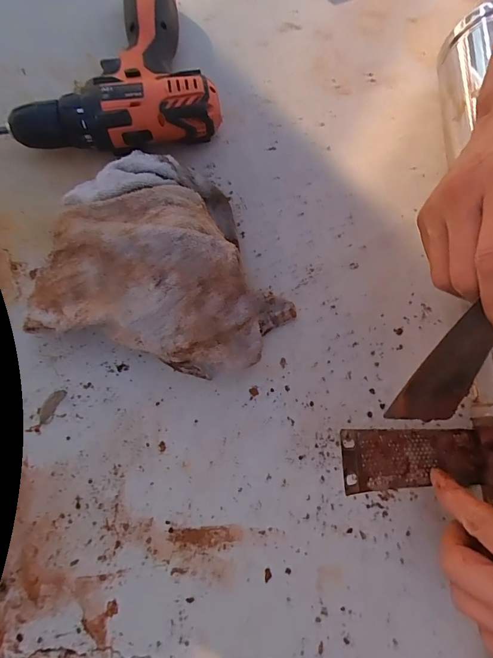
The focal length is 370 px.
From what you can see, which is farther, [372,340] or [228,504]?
[372,340]

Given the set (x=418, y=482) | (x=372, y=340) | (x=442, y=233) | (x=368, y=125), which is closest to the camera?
(x=442, y=233)

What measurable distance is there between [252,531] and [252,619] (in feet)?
0.195

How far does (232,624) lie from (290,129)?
43.7 cm

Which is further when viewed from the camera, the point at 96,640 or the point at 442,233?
the point at 96,640

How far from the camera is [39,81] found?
0.390 metres

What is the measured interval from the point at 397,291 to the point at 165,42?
1.087 ft

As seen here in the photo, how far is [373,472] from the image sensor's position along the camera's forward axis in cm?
25.3

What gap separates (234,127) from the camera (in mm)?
380

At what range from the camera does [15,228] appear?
13.64 inches

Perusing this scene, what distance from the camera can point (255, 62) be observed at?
0.403 metres

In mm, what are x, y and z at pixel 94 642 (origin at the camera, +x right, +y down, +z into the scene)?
(-110, 227, 270)

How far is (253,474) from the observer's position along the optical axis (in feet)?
0.987

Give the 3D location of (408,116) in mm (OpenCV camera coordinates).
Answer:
(168, -220, 388)

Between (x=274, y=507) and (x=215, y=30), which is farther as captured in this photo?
(x=215, y=30)

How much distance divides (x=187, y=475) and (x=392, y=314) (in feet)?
0.734

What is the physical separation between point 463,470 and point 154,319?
254 mm

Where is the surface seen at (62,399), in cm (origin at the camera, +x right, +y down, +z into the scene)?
(-15.4, 5.8, 31.2)

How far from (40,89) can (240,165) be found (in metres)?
0.231

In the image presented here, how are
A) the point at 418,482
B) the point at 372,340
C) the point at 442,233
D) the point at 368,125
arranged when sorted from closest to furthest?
1. the point at 442,233
2. the point at 418,482
3. the point at 372,340
4. the point at 368,125

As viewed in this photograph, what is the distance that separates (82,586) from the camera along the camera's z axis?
27.9cm

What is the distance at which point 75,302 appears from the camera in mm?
296

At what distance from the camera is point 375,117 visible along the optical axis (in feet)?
1.279
